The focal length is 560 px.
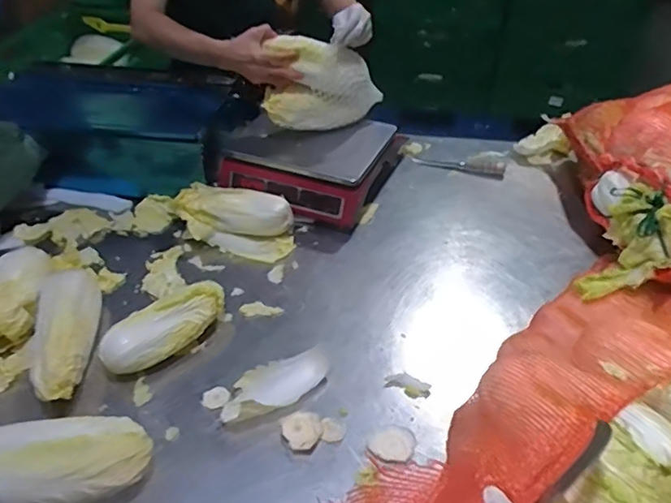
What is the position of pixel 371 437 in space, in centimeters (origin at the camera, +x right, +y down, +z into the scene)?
(4.8, 24.6, 74.3)

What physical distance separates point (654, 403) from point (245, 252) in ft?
2.249

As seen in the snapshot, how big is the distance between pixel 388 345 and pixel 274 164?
422 millimetres

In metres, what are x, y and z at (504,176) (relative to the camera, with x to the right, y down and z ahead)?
(0.365, -0.162, 1.210)

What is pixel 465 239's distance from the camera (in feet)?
3.473

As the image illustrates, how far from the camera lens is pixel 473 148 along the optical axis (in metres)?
1.305

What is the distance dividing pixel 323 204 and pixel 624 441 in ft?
2.266

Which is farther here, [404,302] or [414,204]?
[414,204]

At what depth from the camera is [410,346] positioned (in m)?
0.872

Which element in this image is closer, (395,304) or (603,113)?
(395,304)

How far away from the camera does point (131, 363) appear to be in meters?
0.817

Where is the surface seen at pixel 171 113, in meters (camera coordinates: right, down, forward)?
(-0.352, -0.298, 1.210)

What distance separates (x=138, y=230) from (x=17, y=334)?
30.4 centimetres

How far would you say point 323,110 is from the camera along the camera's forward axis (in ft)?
3.646

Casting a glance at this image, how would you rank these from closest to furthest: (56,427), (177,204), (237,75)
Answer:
(56,427), (177,204), (237,75)

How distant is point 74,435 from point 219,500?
20.0cm

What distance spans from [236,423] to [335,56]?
0.675 m

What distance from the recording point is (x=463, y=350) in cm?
86.0

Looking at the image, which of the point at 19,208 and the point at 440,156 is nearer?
the point at 19,208

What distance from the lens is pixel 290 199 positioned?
1.079m

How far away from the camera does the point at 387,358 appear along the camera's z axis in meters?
0.851

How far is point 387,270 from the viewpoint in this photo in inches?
38.78

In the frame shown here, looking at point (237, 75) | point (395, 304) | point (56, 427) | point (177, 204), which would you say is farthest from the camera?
point (237, 75)
